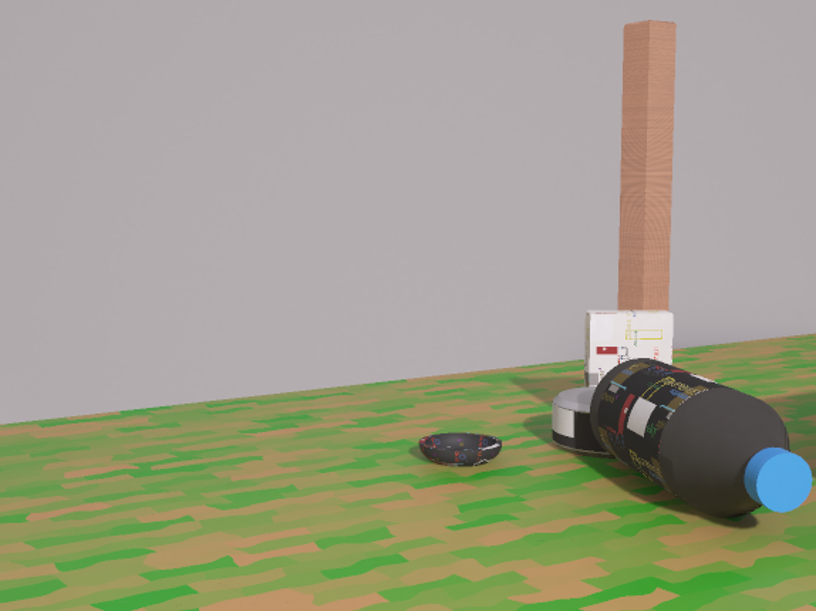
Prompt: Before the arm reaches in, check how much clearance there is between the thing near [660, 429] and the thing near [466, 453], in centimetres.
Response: 5.9cm

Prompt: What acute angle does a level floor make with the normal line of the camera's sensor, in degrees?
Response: 6°

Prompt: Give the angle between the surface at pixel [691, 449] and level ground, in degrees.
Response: 77°

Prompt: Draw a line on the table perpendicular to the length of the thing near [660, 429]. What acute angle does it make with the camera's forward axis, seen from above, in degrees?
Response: 79°

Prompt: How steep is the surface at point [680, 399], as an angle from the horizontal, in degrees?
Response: 36°

